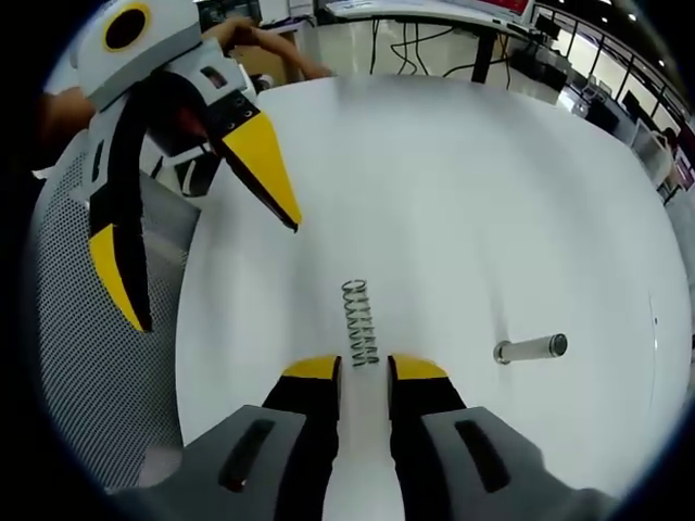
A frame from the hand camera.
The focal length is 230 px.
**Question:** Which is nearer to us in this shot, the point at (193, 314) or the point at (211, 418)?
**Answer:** The point at (211, 418).

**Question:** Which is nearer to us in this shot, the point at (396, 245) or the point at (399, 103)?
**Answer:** The point at (396, 245).

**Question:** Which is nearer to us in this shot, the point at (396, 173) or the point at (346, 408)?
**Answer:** The point at (346, 408).

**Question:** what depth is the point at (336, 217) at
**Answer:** 17.4 centimeters.

